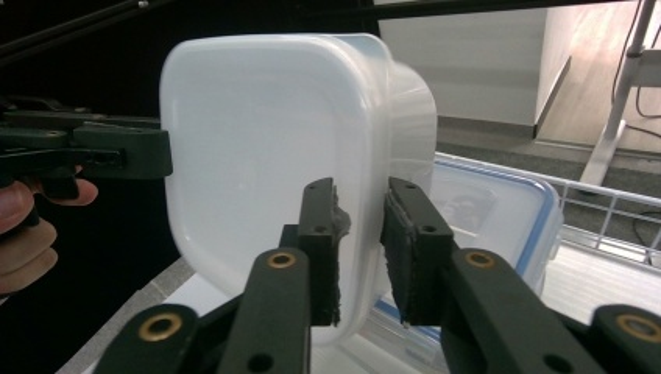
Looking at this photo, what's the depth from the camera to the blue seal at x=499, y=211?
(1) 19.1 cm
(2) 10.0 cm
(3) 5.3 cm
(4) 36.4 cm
(1) 19.1 cm

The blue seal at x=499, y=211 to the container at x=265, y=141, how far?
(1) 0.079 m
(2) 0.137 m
(2) 0.137 m

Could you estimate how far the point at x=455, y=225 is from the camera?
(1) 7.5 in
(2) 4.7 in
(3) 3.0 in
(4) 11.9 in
(1) 7.5 in

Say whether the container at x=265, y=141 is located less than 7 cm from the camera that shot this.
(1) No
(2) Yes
(1) No

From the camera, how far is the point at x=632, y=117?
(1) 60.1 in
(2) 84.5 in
(1) 60.1 in

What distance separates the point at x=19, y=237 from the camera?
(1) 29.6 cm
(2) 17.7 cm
(2) 17.7 cm

